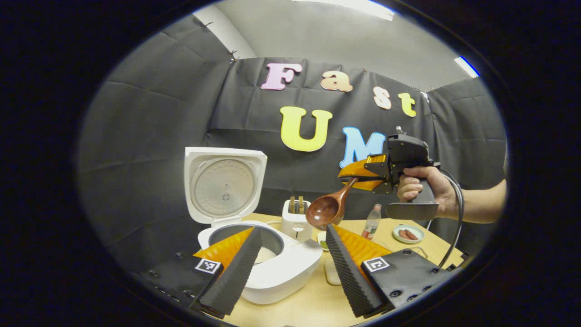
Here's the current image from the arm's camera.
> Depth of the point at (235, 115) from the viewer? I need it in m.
0.948
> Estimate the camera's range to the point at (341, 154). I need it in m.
0.965
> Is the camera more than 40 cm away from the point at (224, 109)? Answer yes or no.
yes
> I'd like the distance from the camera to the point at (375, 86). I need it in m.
0.900
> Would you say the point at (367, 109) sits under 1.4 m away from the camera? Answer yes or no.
yes
